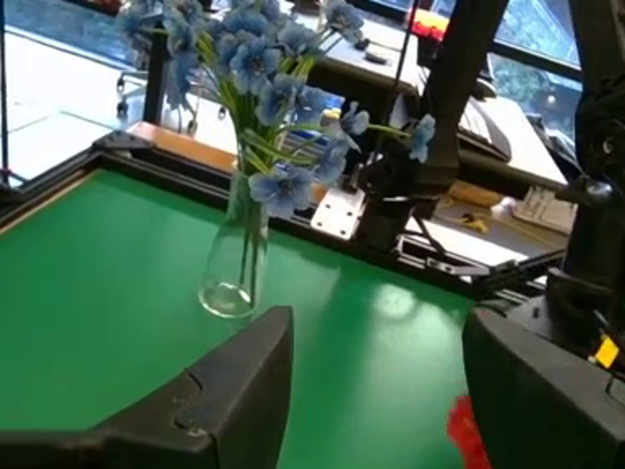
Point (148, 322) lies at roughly forty-five centimetres from the camera.
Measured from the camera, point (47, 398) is thirty-six centimetres away.
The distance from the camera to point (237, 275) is forty-seven centimetres.
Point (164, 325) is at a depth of forty-six centimetres.
